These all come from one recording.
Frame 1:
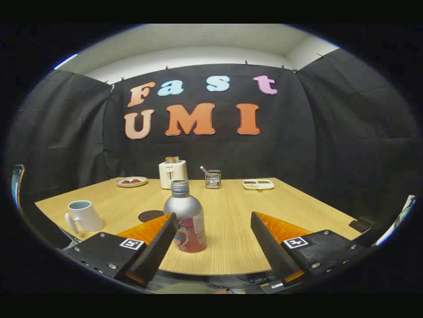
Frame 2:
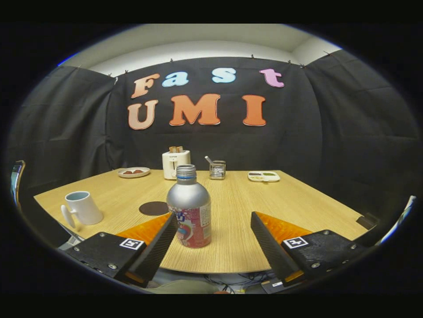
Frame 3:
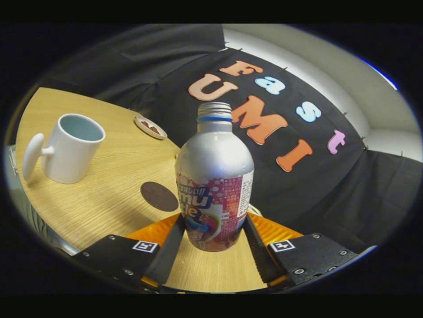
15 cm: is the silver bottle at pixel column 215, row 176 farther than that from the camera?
No

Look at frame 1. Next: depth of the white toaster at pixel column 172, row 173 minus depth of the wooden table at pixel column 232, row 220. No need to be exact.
Roughly 37 cm

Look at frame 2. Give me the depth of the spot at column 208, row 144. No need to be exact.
Roughly 96 cm

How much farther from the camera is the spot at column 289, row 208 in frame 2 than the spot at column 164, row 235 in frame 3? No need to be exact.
25 cm

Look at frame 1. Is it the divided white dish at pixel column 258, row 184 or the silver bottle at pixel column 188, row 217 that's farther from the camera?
The divided white dish

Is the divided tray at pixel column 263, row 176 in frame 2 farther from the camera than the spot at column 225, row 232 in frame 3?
Yes

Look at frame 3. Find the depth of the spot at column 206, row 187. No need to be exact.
Roughly 10 cm

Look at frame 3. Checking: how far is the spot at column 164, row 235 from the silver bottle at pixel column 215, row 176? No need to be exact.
Roughly 7 cm

